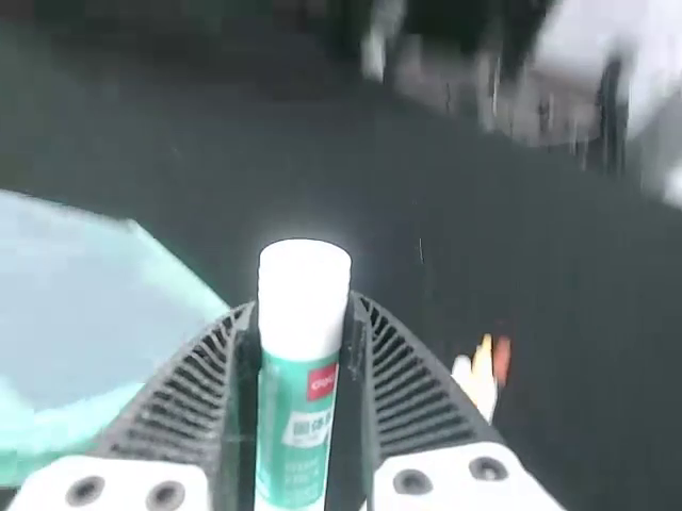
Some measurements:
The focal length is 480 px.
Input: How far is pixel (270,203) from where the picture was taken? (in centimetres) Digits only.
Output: 39.1
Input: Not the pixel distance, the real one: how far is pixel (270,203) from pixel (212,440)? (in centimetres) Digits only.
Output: 31.6
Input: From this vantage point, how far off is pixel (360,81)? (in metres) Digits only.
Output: 0.485
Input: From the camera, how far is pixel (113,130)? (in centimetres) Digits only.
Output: 41.4
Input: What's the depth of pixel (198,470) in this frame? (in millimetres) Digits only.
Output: 77
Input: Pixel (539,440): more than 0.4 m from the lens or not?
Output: No.
